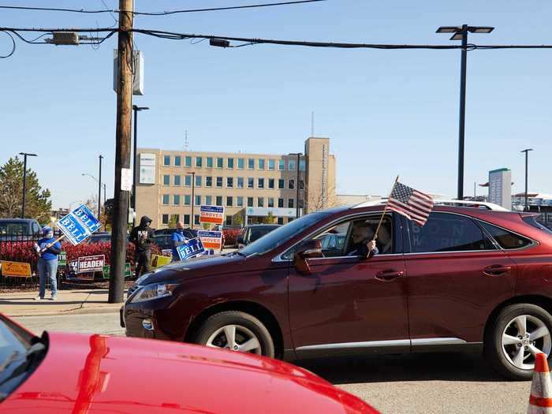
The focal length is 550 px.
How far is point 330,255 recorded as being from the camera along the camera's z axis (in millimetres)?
5742

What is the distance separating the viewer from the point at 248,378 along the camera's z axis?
232 cm

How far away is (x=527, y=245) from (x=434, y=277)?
1180 mm

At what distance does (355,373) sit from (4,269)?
1181 cm

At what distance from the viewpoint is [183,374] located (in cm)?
222

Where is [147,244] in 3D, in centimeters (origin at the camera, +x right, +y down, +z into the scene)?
(-328, 96, 1410)

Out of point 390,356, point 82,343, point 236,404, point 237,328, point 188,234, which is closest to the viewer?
point 236,404

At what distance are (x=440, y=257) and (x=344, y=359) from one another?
182 centimetres

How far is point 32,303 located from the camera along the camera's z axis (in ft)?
40.7

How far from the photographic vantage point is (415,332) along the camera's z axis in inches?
220

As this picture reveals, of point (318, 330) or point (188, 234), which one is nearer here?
point (318, 330)

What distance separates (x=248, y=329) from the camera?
5.28 metres

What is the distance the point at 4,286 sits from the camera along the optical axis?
48.5 ft

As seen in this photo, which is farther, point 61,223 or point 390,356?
point 61,223

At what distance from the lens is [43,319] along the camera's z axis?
34.4ft

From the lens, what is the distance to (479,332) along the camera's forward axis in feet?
18.8

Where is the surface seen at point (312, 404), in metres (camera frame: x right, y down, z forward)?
(0.15, 0.80, 2.26)

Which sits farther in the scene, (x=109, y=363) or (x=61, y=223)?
(x=61, y=223)

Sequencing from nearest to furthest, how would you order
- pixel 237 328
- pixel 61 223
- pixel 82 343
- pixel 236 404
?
pixel 236 404 → pixel 82 343 → pixel 237 328 → pixel 61 223

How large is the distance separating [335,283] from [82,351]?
346 centimetres

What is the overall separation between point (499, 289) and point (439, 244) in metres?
0.75

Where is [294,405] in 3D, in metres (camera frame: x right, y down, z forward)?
(0.07, 0.78, 2.18)

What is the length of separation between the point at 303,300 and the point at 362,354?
0.83m
